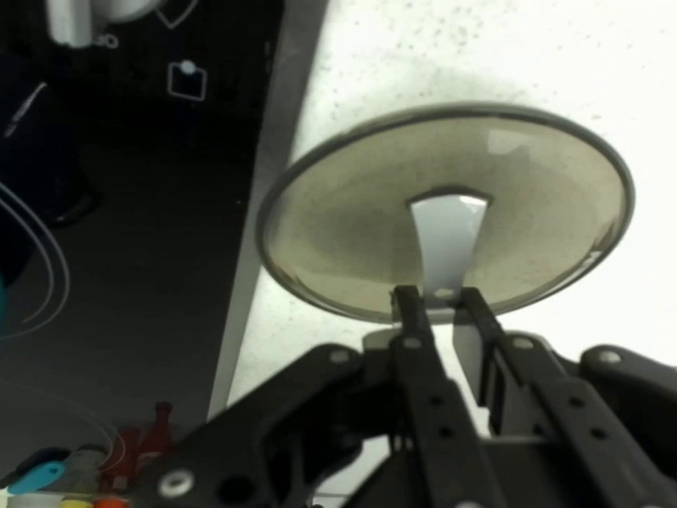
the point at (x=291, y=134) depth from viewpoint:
6.7 in
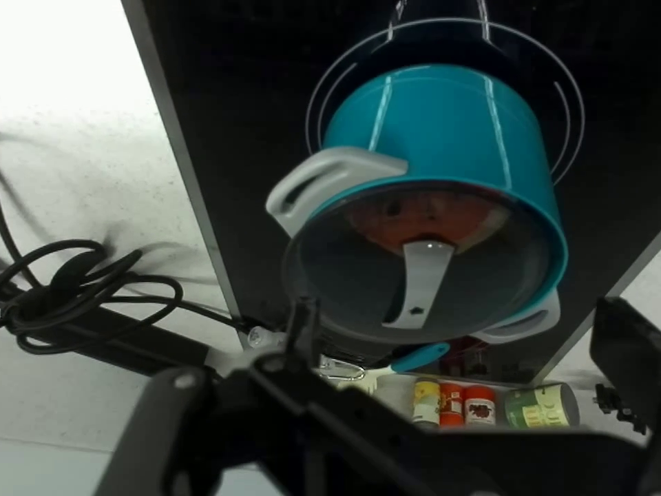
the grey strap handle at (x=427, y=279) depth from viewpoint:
7.9 in
